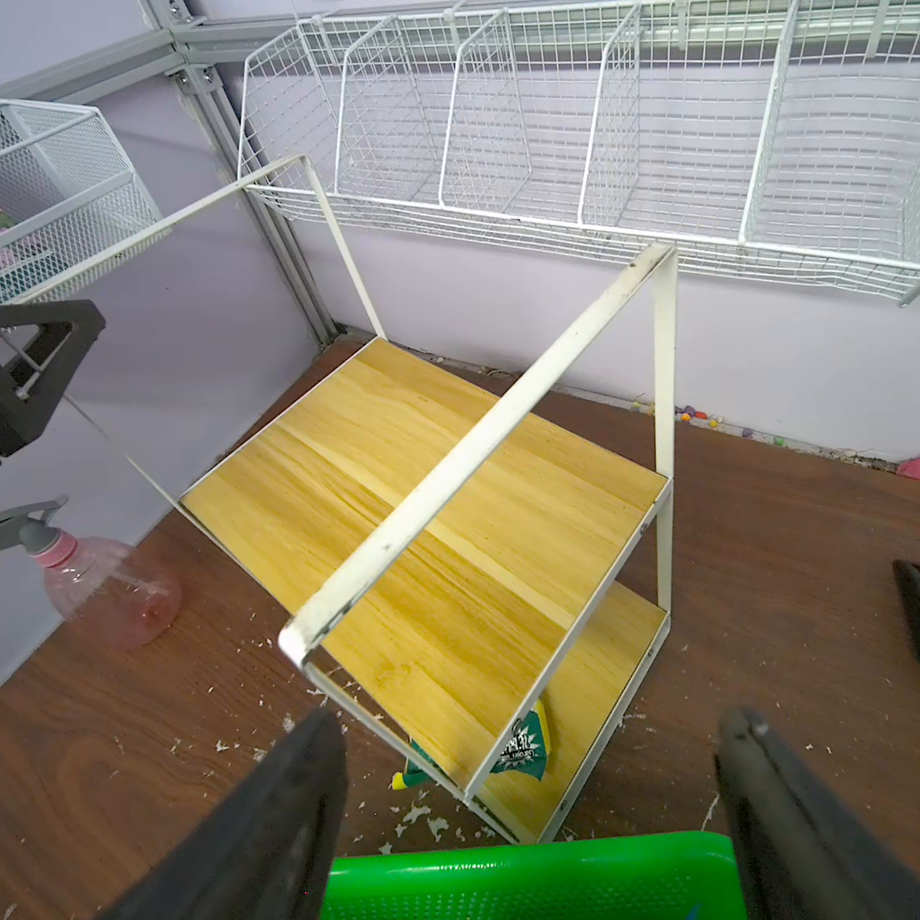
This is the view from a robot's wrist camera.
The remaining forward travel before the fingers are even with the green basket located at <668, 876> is 10.8 cm.
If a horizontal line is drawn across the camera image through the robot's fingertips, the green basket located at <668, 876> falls below it.
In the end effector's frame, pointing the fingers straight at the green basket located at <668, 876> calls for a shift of 8.4 cm right and 26.5 cm down.
